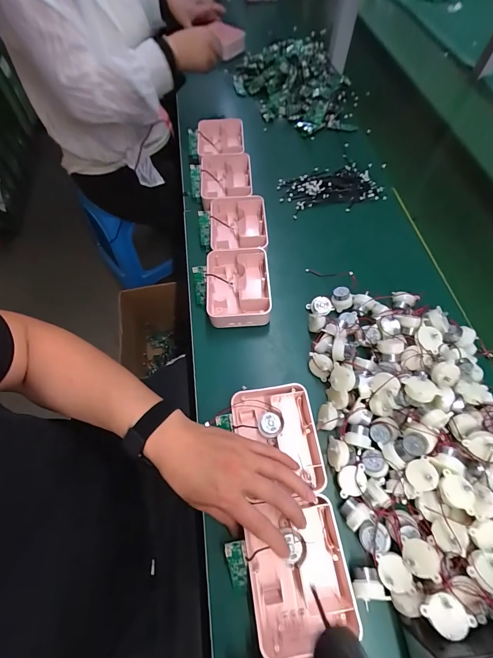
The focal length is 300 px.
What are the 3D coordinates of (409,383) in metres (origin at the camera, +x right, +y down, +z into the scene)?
(0.197, 0.066, 0.359)

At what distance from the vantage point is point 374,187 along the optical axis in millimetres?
595

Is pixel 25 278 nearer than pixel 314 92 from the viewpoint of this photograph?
No

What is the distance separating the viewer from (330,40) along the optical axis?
0.71 metres

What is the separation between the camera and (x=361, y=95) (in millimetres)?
756

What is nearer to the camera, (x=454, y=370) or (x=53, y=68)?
(x=454, y=370)

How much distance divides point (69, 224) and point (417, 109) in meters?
1.43

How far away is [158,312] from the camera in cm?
118.1

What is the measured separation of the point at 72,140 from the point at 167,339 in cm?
70.4

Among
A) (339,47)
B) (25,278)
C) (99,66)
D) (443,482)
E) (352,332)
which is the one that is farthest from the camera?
(25,278)

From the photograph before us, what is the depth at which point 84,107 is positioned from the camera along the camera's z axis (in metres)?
0.63

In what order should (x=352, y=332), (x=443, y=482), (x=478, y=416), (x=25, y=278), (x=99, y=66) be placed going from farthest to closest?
(x=25, y=278)
(x=99, y=66)
(x=352, y=332)
(x=478, y=416)
(x=443, y=482)

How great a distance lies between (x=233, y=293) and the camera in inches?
19.69

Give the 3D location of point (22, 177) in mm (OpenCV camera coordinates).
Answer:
(-978, -663, 1300)

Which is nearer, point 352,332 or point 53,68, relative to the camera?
point 352,332

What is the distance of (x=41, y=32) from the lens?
0.55 metres

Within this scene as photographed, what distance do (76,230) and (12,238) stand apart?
38.3cm

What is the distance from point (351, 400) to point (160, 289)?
3.007 feet

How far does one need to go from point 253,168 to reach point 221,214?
302 mm

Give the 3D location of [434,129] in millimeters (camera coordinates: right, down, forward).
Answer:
(605, -640, 955)

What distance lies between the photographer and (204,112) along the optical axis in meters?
0.79

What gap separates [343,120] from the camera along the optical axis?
2.292 ft

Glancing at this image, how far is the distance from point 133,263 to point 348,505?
112.4 cm
